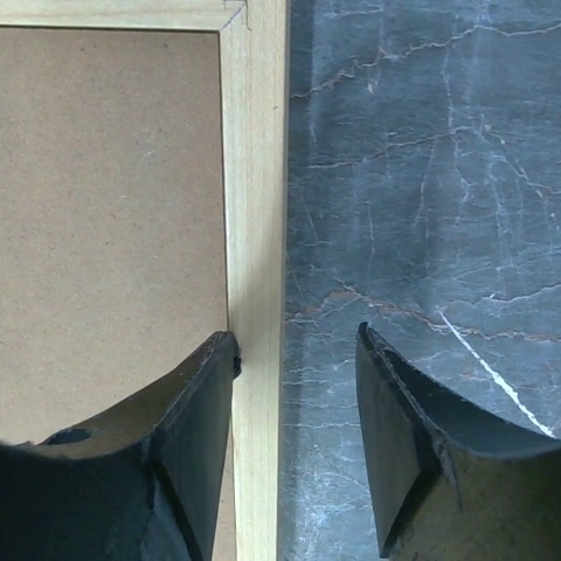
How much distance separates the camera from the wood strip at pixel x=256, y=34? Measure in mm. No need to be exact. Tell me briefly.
124 millimeters.

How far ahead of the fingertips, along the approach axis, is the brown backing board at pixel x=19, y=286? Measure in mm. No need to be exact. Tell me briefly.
Roughly 16 millimeters ahead of the tips.

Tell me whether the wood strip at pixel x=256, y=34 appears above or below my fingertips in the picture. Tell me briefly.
In the picture, the wood strip at pixel x=256, y=34 is above the fingertips.

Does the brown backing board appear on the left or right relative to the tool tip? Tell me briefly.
Confirmed: left.

